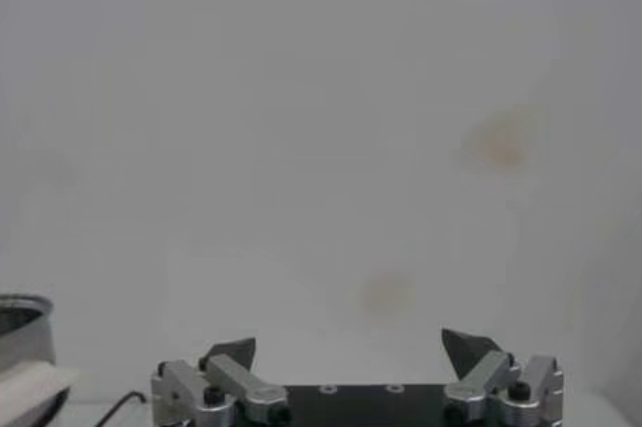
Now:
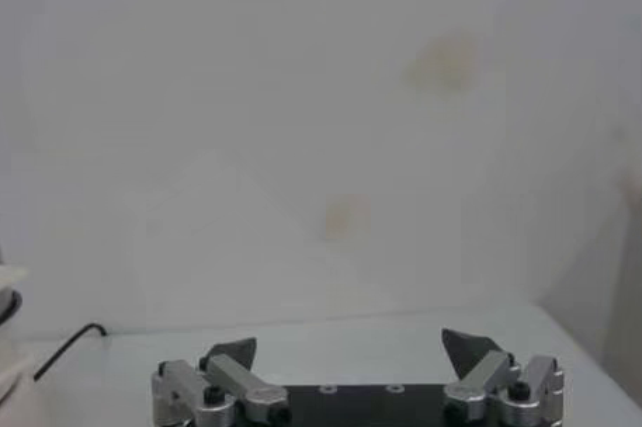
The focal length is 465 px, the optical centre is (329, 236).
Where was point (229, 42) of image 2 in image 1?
[283, 120]
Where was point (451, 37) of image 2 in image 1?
[508, 116]
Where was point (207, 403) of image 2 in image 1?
on the gripper
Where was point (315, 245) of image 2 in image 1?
[362, 322]
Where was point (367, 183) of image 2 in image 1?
[418, 261]
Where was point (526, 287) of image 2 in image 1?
[587, 375]
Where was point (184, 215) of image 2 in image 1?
[230, 287]
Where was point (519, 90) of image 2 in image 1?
[580, 170]
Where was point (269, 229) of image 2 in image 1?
[315, 304]
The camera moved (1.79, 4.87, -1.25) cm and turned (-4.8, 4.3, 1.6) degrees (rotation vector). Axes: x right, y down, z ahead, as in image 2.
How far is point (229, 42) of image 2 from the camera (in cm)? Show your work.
Match in image 1: (283, 120)
Lens distortion: small
Corrected for the turn = (283, 120) rotated by (4.8, -4.3, -1.6) degrees = (242, 78)
Shift in y = 78 - 42 = 36 px
Pixels from centre = 78 - 236 = -158 px
Depth = (focal length · move down - pixels from centre · move ahead) / shift = (465 · 4.87 - (-158) · (-1.25)) / 36 = (2264.55 - 197.5) / 36 = 2067.05 / 36 = 57.4 cm
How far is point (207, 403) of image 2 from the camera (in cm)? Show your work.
Match in image 1: it moves with the camera, so can't triangulate
Depth ≈ 14.3 cm
